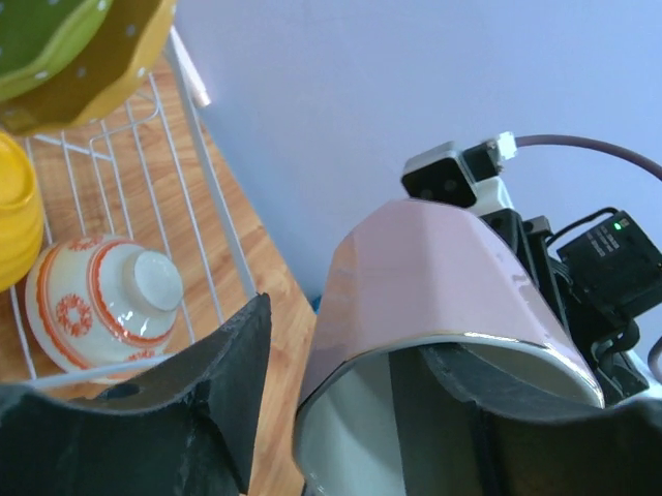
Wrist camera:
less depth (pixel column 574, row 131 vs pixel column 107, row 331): pixel column 107, row 331
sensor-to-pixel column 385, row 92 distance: 27 inches
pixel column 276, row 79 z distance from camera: 27 inches
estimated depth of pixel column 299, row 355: 25 inches
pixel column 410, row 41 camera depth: 25 inches
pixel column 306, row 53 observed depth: 27 inches
